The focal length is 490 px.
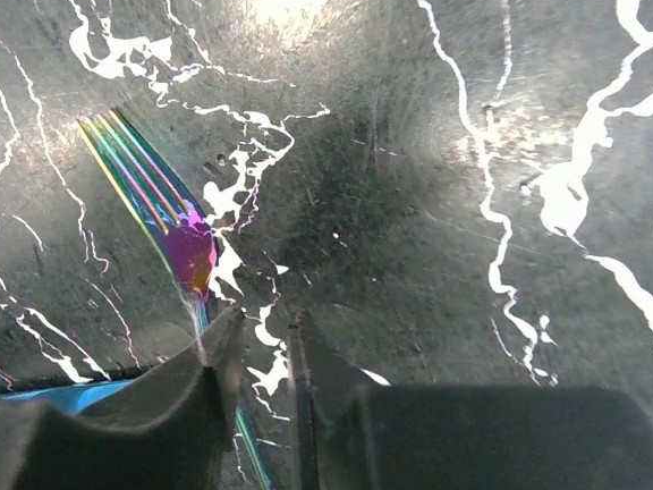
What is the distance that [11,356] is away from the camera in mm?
198

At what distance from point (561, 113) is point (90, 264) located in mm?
156

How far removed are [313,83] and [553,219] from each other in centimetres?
7.7

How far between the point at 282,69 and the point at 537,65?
0.064 meters

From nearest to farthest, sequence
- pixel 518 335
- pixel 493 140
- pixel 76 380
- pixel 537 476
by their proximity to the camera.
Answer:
pixel 537 476, pixel 493 140, pixel 518 335, pixel 76 380

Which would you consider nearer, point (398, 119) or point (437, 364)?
point (398, 119)

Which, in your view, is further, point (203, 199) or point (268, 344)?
point (268, 344)

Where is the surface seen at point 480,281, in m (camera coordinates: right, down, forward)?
(0.047, 0.011, 0.154)

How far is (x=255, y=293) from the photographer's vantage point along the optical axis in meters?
0.167

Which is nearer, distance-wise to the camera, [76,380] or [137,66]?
[137,66]

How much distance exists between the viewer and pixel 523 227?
14.5cm

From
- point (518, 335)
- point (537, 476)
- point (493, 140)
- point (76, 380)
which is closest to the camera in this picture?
point (537, 476)

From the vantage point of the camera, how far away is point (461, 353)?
6.55 inches

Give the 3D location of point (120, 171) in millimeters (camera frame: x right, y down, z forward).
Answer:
(-66, -24, 154)

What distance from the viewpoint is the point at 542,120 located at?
0.132 metres

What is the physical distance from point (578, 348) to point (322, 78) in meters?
0.115

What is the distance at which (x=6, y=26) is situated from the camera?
13.8 cm

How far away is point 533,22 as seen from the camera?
122mm

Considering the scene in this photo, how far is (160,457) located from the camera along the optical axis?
7.3 centimetres

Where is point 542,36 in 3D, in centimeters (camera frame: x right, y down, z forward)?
(5.2, -5.0, 12.3)

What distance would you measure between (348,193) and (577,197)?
0.204 feet

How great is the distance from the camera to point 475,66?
128 millimetres

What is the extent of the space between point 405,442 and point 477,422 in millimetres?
12
